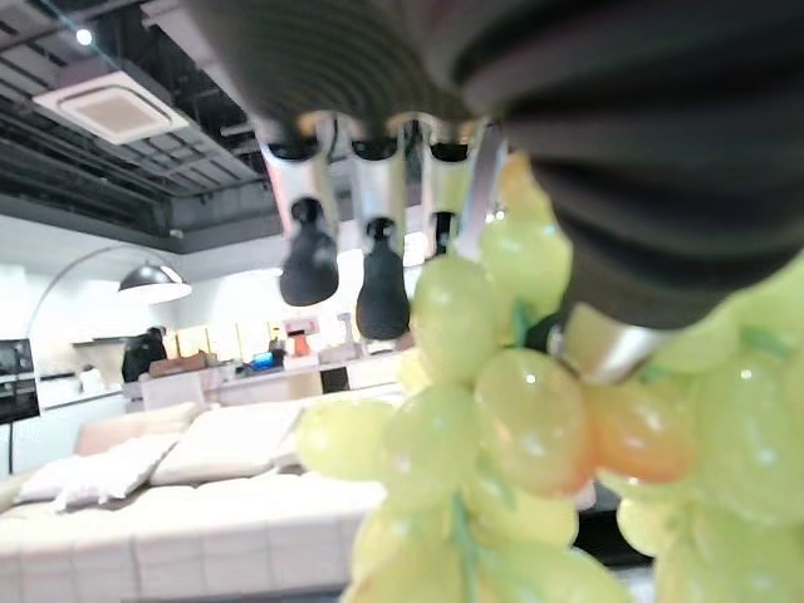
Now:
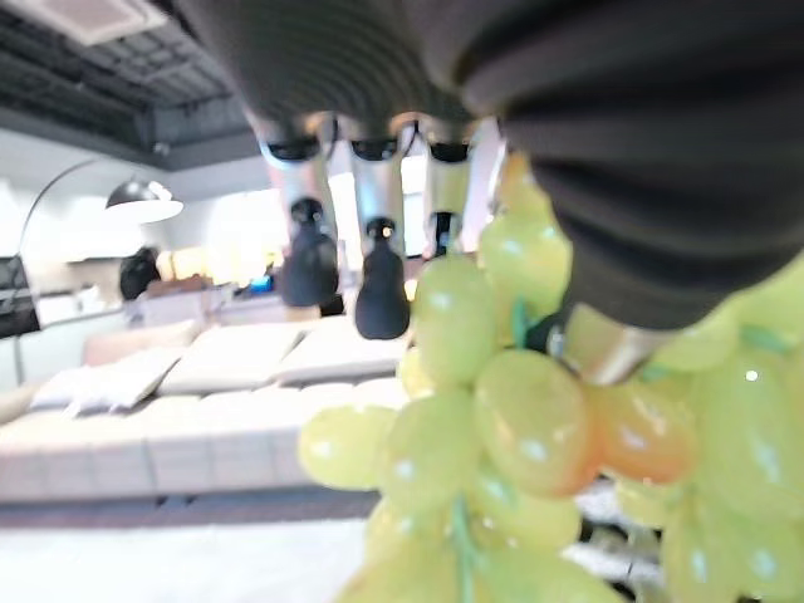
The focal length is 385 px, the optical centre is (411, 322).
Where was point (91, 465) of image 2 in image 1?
[73, 565]
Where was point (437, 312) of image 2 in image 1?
moved
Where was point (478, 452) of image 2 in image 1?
moved
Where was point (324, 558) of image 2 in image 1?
out of view
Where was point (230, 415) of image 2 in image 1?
[225, 506]
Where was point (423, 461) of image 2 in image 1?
moved
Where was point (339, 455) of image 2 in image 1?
moved
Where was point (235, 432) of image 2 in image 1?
[229, 527]
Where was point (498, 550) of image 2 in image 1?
moved
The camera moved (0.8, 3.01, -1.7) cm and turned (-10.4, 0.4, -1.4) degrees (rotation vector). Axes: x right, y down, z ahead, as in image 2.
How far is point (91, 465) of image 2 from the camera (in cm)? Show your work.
In image 1: (73, 565)
Lens distortion: small
With the camera's turn undone = (73, 565) rotated by (10.4, -0.4, 1.4) degrees = (94, 470)
Shift in y = 470 − 465 = 5 px, too small to triangulate
Estimated depth ≈ 160.7 cm
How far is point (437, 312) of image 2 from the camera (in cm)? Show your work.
In image 1: it moved, so can't triangulate
Estimated depth ≈ 10.5 cm
